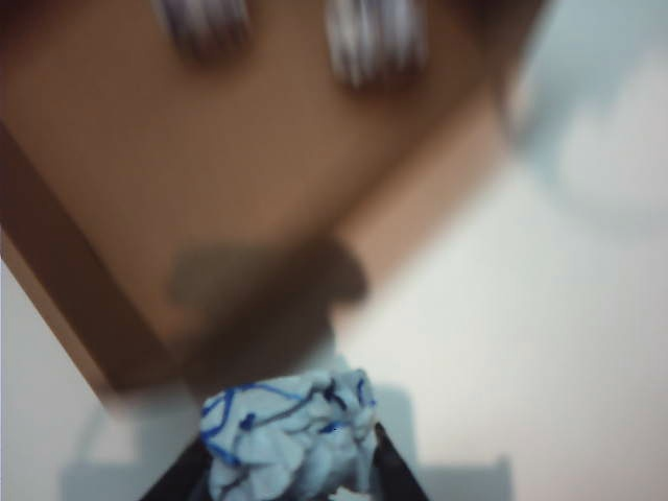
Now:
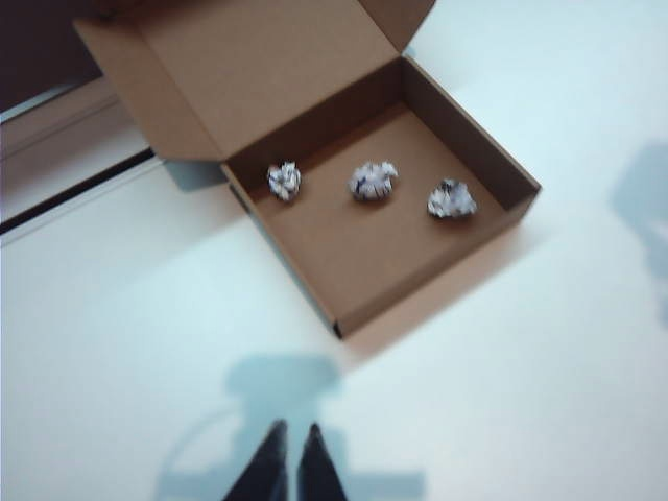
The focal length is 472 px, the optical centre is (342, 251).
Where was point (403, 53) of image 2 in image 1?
out of view
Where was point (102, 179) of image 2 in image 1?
out of view
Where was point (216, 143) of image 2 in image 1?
out of view
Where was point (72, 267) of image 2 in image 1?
out of view
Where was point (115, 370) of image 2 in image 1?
out of view
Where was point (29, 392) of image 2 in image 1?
out of view
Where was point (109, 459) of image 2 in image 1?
out of view
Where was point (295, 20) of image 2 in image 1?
out of view
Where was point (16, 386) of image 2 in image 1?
out of view
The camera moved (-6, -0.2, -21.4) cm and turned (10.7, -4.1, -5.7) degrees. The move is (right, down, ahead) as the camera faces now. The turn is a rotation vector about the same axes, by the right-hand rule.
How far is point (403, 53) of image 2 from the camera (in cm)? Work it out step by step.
Match in image 1: out of view, so can't triangulate
Depth ≈ 44.7 cm
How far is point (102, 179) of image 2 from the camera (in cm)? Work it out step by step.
Match in image 1: out of view, so can't triangulate
Depth ≈ 49.9 cm
